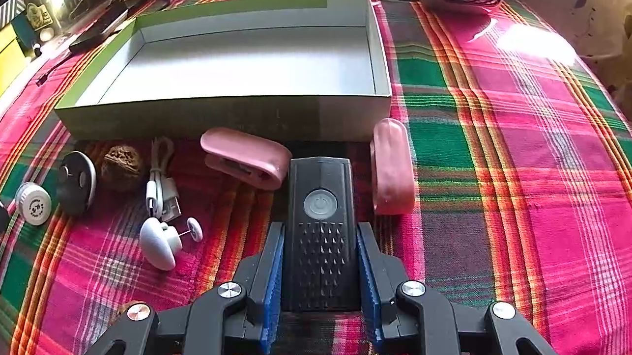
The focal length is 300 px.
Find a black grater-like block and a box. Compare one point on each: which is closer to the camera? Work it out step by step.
Black grater-like block: at (320, 246), depth: about 10.5 cm
Box: at (276, 67), depth: about 22.9 cm
Depths: 10.5 < 22.9
Answer: black grater-like block
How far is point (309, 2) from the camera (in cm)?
24.9
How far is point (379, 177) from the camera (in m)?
0.134
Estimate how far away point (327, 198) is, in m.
0.117
